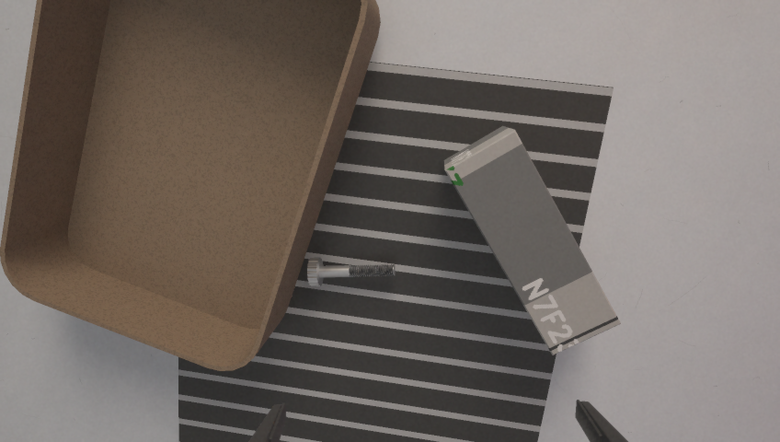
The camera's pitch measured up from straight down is 15 deg.
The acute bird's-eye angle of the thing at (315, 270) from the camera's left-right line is 3 deg.
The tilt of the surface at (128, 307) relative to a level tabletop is 90 deg.
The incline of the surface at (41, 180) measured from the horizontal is 90 deg.
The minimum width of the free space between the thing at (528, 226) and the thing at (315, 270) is 6.1 cm.
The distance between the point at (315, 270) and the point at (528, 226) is 13.7 cm.
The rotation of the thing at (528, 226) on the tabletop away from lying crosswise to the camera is 59 deg.
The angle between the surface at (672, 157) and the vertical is 90 deg.
